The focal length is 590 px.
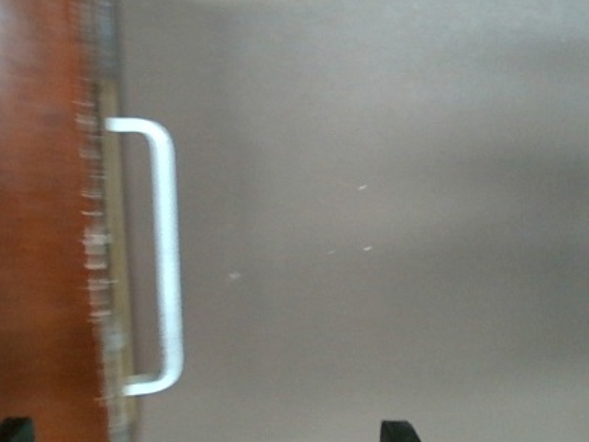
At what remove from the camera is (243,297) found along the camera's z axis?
518 mm

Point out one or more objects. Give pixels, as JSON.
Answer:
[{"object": "handle", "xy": [167, 255]}]

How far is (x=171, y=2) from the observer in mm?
455

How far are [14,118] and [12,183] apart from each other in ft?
0.10

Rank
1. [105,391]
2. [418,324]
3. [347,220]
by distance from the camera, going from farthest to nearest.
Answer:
[418,324] → [347,220] → [105,391]

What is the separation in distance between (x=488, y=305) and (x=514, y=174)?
123mm

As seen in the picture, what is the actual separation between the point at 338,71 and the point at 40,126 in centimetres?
29.2

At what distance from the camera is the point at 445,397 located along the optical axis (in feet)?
1.90

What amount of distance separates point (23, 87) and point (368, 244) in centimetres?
34.4

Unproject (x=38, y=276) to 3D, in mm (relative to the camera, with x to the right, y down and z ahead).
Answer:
(-122, 26, 270)

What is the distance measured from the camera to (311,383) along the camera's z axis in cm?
54.9

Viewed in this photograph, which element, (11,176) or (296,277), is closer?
(11,176)

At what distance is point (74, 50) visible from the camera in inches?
9.97

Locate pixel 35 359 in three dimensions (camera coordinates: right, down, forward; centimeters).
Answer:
(-12.8, 6.9, 27.9)

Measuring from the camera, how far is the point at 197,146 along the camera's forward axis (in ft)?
1.58

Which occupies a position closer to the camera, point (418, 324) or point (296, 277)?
point (296, 277)

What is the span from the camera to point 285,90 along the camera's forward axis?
1.599 ft

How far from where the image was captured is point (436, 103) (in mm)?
515
